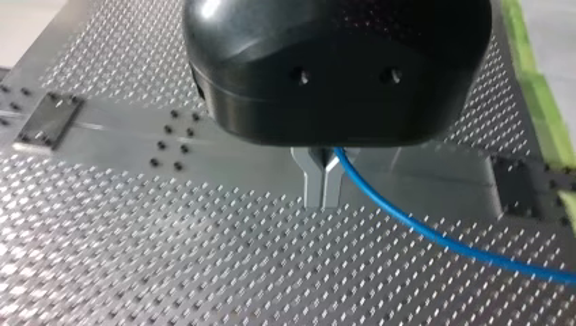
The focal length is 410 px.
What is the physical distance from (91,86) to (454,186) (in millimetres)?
530

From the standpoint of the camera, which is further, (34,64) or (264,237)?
(34,64)

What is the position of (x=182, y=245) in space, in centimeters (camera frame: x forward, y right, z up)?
(46.6, -12.4, -7.8)

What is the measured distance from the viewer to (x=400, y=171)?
0.56 metres

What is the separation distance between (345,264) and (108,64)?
1.532 feet

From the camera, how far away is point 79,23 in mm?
687

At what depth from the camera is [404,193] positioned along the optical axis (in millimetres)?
535

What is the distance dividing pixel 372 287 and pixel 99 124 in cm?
41.3

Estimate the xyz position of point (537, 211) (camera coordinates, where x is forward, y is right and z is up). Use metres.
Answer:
(0.535, 0.315, -0.046)

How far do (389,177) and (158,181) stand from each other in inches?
11.72

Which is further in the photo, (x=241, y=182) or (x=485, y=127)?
(x=485, y=127)

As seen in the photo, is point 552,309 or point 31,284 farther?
point 552,309

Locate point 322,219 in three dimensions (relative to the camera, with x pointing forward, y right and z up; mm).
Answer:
(502, 36, -53)

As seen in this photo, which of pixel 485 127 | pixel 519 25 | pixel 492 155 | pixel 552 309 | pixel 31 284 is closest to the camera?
pixel 31 284

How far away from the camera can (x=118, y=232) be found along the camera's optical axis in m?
0.47

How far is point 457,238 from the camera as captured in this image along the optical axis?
50.3 centimetres

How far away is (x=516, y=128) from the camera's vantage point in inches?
24.66

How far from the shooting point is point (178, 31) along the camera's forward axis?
700 millimetres

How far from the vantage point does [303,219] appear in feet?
1.64

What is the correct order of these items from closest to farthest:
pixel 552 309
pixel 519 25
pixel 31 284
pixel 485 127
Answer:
pixel 31 284 → pixel 552 309 → pixel 485 127 → pixel 519 25

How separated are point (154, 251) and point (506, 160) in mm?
478

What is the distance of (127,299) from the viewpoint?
42.5 centimetres

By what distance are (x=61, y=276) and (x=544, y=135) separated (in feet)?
2.19
